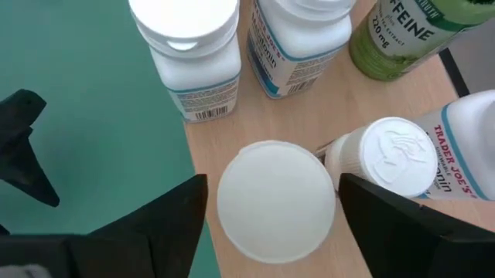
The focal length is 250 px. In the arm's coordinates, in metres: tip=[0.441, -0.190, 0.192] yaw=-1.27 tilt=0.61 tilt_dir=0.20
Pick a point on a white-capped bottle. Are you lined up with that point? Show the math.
White-capped bottle: pixel (276, 198)
Going straight down, the gripper lands at: (272, 182)
Offset right in the picture ≈ -0.001 m
Offset up in the picture ≈ -0.007 m
Picture right, in the arm's axes = (cos(yaw), sin(yaw)) = (cos(-1.27), sin(-1.27)) = (0.296, -0.955)
Picture up, in the arm's axes = (-sin(yaw), cos(yaw)) = (0.955, 0.296)
Move = offset right × picture right + offset up × picture up = -0.001 × (0.296, -0.955) + (-0.007) × (0.955, 0.296) = (-0.007, -0.001) m
Target = tip + move = (0.441, -0.190) + (-0.007, -0.001) = (0.434, -0.191) m
Length of the move = √((-0.007)² + (-0.001)²) = 0.007 m
Lined up (within 0.02 m)? 0.007 < 0.02, so yes
